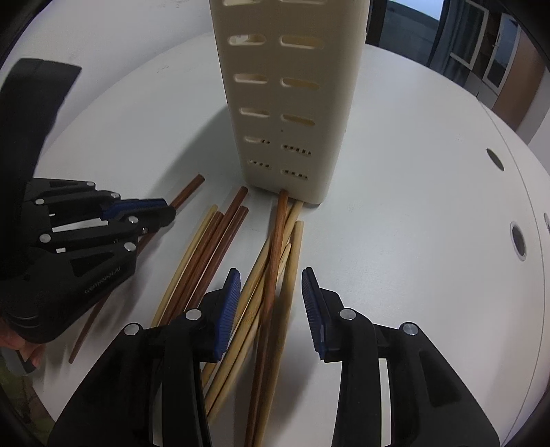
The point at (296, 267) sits 151 mm from the camera.
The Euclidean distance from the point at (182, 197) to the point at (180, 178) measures 28 mm.
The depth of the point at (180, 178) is 190 mm.
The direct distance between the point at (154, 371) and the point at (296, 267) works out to 115 mm.
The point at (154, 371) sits 63 mm from the camera.
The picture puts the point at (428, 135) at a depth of 225 mm.
